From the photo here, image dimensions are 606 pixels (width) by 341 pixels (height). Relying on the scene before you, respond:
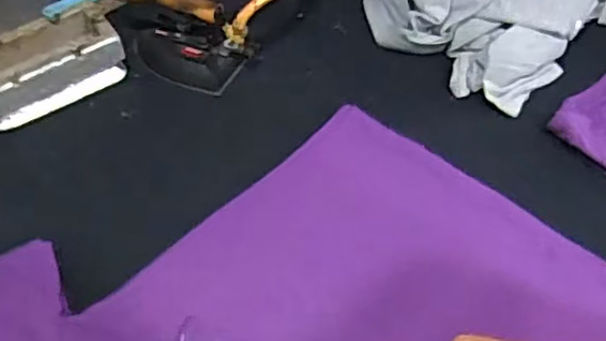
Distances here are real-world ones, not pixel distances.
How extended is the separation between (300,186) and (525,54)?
365 mm

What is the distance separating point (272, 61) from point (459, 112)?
0.302 metres

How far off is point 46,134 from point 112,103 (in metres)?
0.103

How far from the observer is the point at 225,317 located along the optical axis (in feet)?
2.424

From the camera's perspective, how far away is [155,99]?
100.2cm

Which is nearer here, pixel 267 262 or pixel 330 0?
pixel 267 262

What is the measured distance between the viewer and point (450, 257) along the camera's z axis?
79.6 centimetres

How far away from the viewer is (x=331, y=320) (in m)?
0.747

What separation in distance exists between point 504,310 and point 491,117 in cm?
29.2

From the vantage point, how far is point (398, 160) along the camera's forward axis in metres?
0.882

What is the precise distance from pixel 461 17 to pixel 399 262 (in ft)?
1.287

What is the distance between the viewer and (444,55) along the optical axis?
39.51 inches

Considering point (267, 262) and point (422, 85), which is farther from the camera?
point (422, 85)

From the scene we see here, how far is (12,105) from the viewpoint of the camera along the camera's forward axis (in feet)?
3.128

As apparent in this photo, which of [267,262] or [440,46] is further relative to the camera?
[440,46]

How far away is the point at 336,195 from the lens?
2.797ft

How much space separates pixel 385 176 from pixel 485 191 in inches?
4.89

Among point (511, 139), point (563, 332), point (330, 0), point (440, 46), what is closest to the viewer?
point (563, 332)

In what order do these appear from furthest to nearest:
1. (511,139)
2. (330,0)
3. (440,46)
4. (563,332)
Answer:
(330,0), (440,46), (511,139), (563,332)

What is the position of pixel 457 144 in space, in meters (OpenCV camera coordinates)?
(0.208, -0.036, 0.905)

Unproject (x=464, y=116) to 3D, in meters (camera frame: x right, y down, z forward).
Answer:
(0.223, -0.075, 0.932)

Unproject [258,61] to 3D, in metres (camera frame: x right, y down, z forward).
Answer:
(-0.067, -0.169, 1.044)

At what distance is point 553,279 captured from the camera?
0.753 metres
